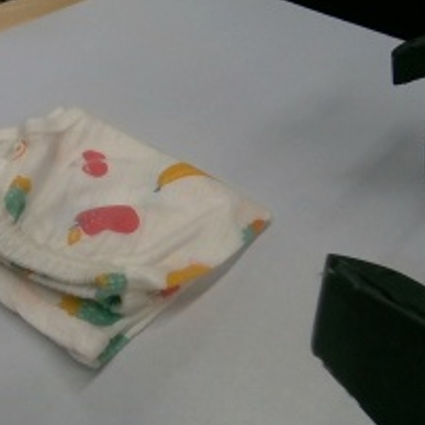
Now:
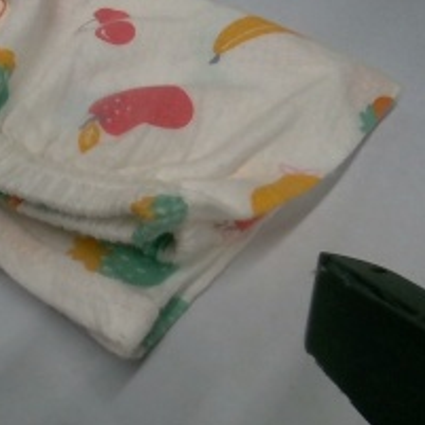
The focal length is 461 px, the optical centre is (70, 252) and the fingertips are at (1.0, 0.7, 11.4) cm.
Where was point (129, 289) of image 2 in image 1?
[93, 326]
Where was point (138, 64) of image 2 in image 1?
[108, 190]
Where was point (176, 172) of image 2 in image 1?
[125, 260]
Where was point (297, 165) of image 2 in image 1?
[199, 259]
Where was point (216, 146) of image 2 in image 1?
[151, 245]
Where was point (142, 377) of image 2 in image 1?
[100, 380]
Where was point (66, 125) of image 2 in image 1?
[60, 227]
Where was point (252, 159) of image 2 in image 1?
[172, 254]
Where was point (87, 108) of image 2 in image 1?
[74, 217]
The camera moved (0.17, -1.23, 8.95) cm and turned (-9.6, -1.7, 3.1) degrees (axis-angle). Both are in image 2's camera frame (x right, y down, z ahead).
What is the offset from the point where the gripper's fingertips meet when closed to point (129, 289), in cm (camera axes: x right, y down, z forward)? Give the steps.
In image 1: (93, 326)
Lens distortion: small
With the camera's turn undone = (93, 326) rotated by (9.6, 1.7, -3.1) degrees = (108, 247)
Shift in y = 247 − 289 = -42 px
Pixels from centre = 247 − 252 = -5 px
Depth = (focal length × move down − pixels from centre × move ahead) / shift = (461 × (-1.23) − (-5) × 8.95) / (-42) = (-567.03 − (-44.75)) / (-42) = -522.28 / (-42) = 12.4 cm
Right of the camera = (x − centre x) × depth / focal length = (129 − 70) × 12.4 / 461 = 1.6 cm
Down from the camera = (y − centre y) × depth / focal length = (289 − 252) × 12.4 / 461 = 1.0 cm
From the fingertips = (right, down, depth) − fingertips = (1.6, 1.0, 12.4) − (1.0, 0.7, 11.4) = (0.6, 0.3, 1.0) cm
Between the fingers? maybe
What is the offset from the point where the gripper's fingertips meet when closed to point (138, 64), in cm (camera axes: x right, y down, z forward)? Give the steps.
In image 1: (108, 190)
Lens distortion: small
With the camera's turn undone = (108, 190) rotated by (9.6, 1.7, -3.1) degrees = (118, 106)
Shift in y = 106 − 64 = 42 px
Pixels from centre = 106 − 252 = -146 px
Depth = (focal length × move down − pixels from centre × move ahead) / shift = (461 × (-1.23) − (-146) × 8.95) / 42 = (-567.03 − (-1306.7)) / 42 = 739.67 / 42 = 17.6 cm
Right of the camera = (x − centre x) × depth / focal length = (138 − 70) × 17.6 / 461 = 2.6 cm
Down from the camera = (y − centre y) × depth / focal length = (64 − 252) × 17.6 / 461 = -7.2 cm
From the fingertips = (right, down, depth) − fingertips = (2.6, -7.2, 17.6) − (1.0, 0.7, 11.4) = (1.6, -7.9, 6.2) cm
Between the fingers? no
